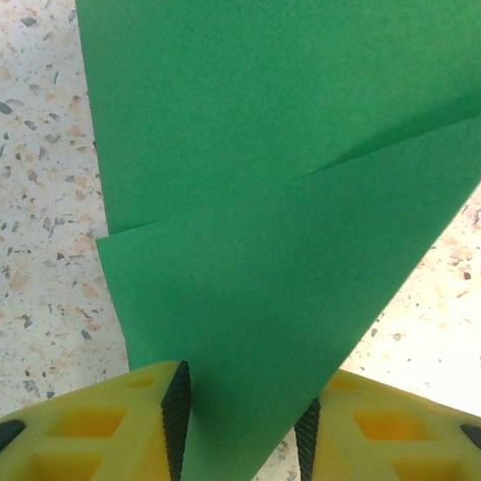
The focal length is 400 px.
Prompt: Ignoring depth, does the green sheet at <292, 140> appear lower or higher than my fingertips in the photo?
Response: higher

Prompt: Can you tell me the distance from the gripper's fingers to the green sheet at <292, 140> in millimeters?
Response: approx. 58 mm

